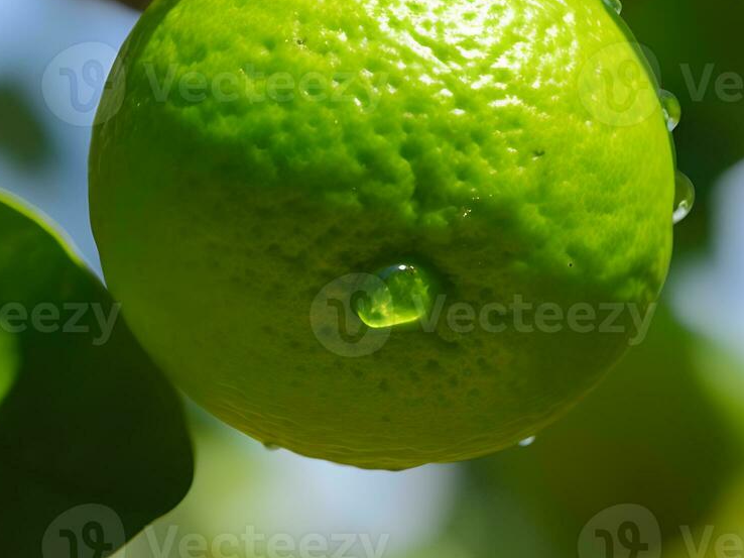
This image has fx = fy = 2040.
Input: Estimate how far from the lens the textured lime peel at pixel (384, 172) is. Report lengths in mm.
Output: roughly 166 mm
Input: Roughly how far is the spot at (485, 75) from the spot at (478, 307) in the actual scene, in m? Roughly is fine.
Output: roughly 0.02 m
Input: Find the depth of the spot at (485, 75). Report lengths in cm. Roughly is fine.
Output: roughly 17 cm
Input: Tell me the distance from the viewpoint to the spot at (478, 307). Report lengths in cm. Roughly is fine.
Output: roughly 17 cm
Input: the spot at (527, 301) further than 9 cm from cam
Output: yes
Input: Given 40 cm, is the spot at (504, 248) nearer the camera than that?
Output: yes
